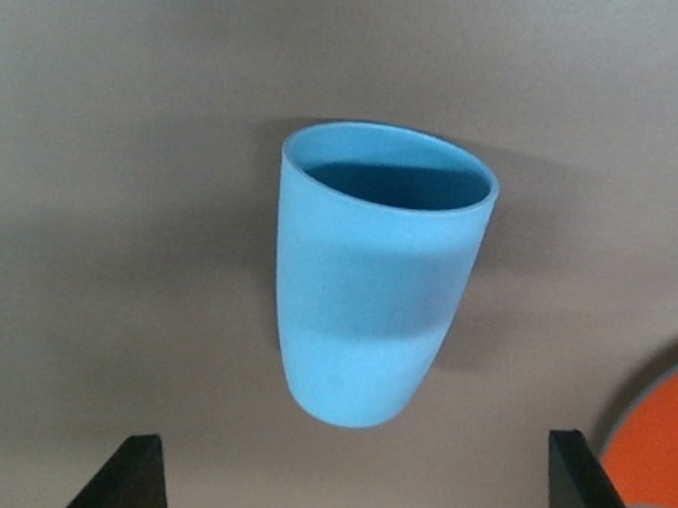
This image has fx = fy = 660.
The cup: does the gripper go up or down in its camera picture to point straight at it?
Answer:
up
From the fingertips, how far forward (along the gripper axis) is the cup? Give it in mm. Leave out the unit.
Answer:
53
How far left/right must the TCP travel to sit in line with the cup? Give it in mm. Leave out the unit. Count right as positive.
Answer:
+8
